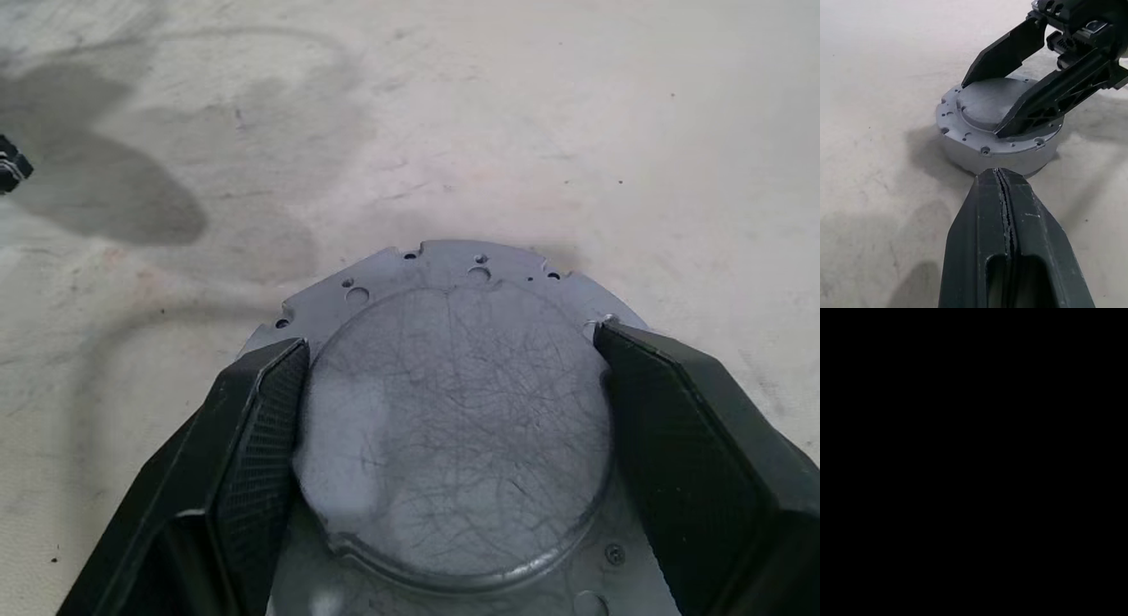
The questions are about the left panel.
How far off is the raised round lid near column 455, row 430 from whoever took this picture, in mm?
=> approx. 87 mm
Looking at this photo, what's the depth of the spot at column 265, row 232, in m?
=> approx. 0.163 m
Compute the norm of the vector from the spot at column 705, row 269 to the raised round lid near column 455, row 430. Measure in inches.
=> approx. 4.0 in
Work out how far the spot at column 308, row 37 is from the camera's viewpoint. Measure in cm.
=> approx. 22.2 cm
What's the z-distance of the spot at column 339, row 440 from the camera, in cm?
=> approx. 8.7 cm
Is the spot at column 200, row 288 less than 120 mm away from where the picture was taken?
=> no
